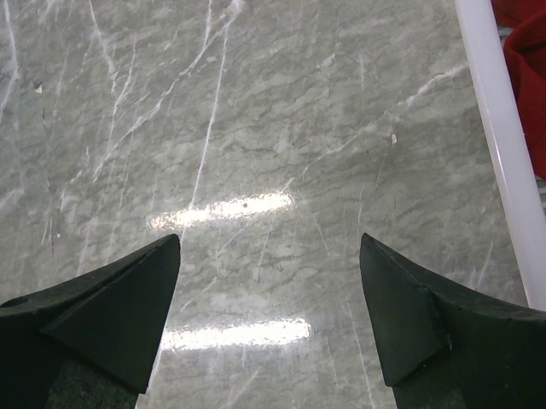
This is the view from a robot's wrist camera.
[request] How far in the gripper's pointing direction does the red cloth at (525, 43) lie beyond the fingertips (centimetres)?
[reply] 12.6
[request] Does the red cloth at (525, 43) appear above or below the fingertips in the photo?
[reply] above
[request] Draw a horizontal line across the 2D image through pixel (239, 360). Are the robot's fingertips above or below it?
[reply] above
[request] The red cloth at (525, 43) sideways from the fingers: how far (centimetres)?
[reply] 15.6 right
